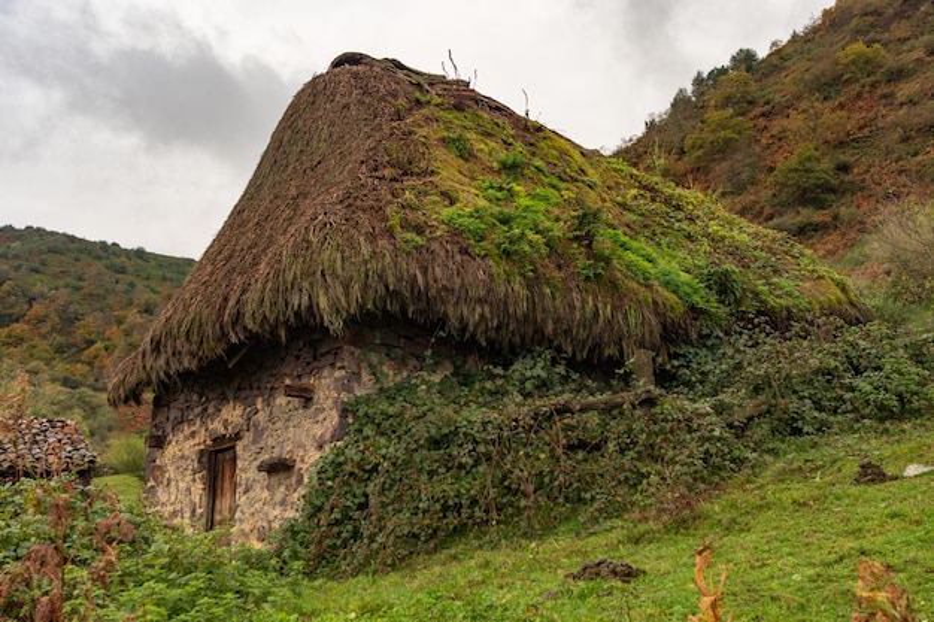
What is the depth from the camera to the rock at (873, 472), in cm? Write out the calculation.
Edges: (854, 477), (898, 477)
Real size parallel to the image plane ≈ 30.6 cm
Size in the image = 898 - 854 = 44 px
Focal length ≈ 760 px
Distance = focal length * real size / size in the image = 760 * 30.6 / 44 = 528.5 cm
